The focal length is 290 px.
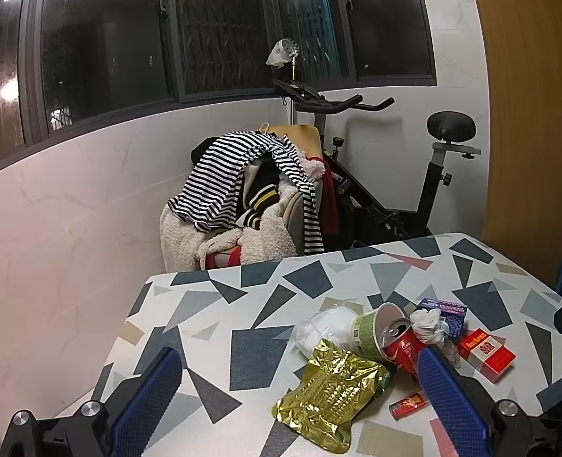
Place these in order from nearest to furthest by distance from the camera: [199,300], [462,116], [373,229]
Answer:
[199,300]
[462,116]
[373,229]

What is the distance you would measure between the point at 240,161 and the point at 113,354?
2.412 feet

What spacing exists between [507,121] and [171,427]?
3.243 ft

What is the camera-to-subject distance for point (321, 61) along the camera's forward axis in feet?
5.570

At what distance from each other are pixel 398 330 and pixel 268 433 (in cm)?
22.2

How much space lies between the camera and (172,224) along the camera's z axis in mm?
1072

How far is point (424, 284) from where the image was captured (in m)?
0.564

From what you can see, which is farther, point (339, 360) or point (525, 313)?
point (525, 313)

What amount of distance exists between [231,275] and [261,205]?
30.8cm

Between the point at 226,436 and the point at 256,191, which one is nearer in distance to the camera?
the point at 226,436

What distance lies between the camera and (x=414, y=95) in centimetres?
121.3

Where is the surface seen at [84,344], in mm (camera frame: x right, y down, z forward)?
(-840, 456, 943)

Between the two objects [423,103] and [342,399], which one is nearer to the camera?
[342,399]

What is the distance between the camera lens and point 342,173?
1342 mm

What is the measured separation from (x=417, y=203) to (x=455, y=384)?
148.0cm

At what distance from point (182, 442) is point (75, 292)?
0.913 m

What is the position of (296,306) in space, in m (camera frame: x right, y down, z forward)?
(0.030, 0.157, 0.571)

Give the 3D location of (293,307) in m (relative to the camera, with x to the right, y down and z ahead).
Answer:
(0.025, 0.158, 0.568)

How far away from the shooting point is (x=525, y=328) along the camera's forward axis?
0.364 metres

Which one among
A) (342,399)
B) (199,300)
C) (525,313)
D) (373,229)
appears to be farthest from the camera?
(373,229)

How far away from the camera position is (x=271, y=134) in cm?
117.1

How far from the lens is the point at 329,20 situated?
1519 mm

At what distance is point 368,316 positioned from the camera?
0.377m
